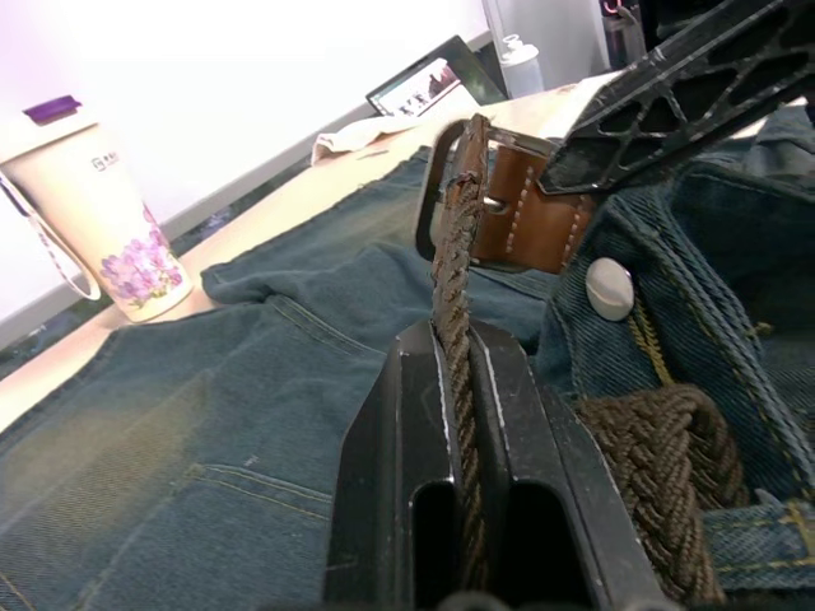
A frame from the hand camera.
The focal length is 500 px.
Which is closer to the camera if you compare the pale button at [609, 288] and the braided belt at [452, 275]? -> the braided belt
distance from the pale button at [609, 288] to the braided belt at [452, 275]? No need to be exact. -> 6 cm
